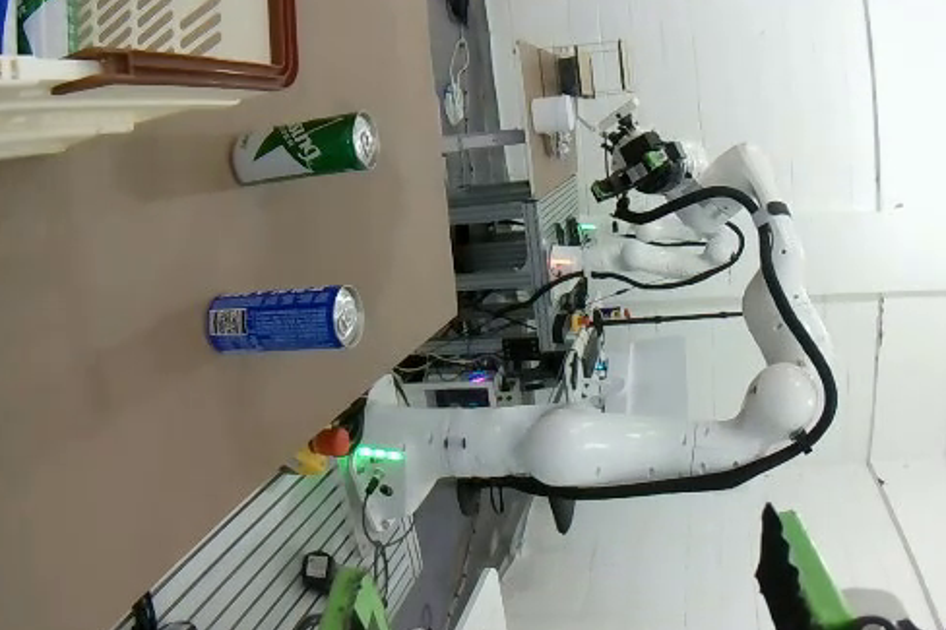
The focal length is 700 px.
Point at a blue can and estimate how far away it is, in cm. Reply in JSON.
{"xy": [283, 318], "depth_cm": 54.9}
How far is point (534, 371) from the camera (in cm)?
319.1
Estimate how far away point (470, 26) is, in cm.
411.4
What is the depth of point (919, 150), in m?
3.698
